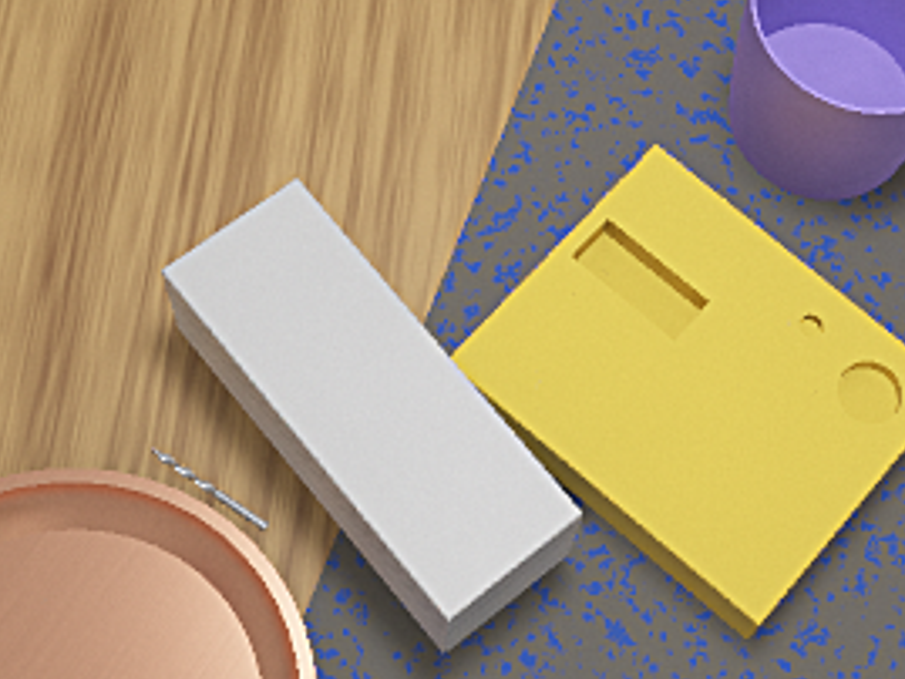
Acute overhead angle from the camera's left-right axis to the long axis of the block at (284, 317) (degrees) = 51
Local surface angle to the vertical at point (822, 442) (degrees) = 90
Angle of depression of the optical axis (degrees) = 69
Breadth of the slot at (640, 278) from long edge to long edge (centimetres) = 2
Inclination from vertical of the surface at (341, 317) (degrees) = 90
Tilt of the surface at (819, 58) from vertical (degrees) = 90
